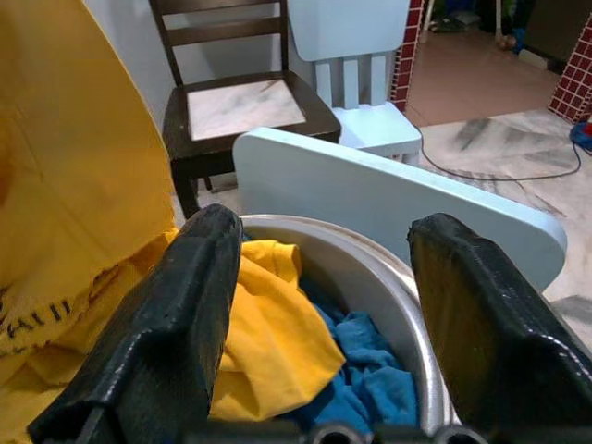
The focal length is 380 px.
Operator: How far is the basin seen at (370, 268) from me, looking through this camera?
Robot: Roughly 35.5 cm from the viewpoint.
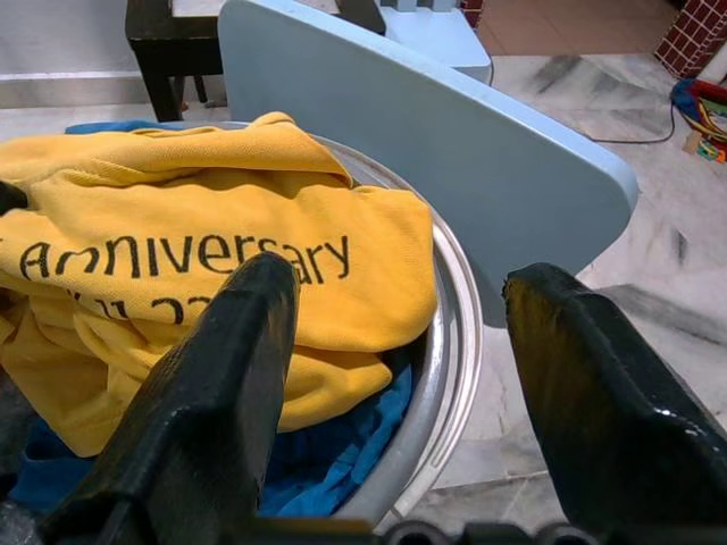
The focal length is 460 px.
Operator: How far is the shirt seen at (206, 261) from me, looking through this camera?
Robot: Roughly 21.3 cm from the viewpoint.
